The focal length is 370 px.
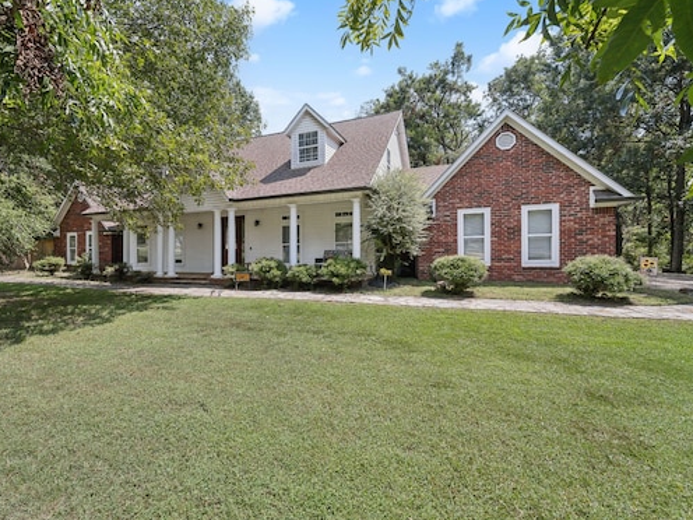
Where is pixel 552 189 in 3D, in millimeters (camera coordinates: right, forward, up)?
(6648, 12497, 2306)

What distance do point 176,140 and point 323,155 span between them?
7.91 metres

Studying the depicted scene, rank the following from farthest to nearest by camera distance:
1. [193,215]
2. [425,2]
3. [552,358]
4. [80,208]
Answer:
[80,208], [193,215], [552,358], [425,2]

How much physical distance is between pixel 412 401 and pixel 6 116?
7774 millimetres

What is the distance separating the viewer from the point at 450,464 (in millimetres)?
3130

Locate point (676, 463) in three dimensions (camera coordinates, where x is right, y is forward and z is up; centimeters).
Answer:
(269, 324, -166)

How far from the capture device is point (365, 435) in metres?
3.54

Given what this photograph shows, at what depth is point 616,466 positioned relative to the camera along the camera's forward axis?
3.19 m

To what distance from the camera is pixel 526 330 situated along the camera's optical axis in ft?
23.8

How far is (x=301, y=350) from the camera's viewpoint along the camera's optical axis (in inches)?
242

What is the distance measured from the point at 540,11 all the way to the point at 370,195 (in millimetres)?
11373

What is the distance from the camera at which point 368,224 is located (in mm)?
12839

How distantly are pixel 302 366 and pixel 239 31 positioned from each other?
11.9 metres

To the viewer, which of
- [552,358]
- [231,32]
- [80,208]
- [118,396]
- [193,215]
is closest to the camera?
[118,396]

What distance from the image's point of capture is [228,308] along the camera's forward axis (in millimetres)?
9625

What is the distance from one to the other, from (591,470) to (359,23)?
3.82m

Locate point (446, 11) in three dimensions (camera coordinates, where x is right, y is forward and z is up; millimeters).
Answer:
(781, 2980, 1973)

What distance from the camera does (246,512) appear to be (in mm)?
2558

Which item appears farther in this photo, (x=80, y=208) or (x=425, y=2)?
(x=80, y=208)

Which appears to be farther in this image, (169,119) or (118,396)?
(169,119)

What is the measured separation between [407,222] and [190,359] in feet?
27.9

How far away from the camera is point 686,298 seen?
10.3 meters

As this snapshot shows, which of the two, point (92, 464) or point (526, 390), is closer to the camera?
point (92, 464)
